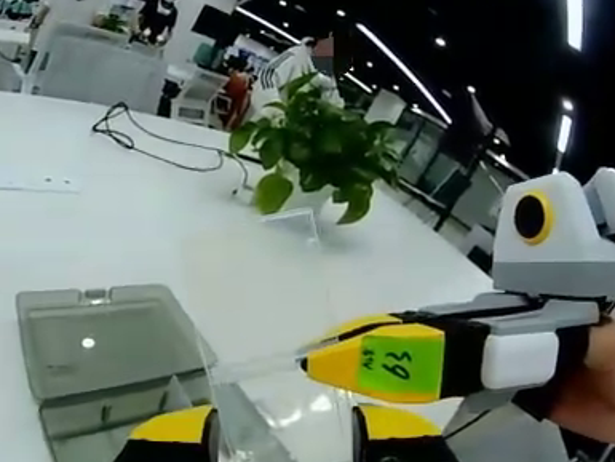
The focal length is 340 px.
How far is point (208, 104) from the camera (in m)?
2.893
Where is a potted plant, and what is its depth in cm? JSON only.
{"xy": [318, 151], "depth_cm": 61.8}
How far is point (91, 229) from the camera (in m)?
0.405
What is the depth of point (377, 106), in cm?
502.4
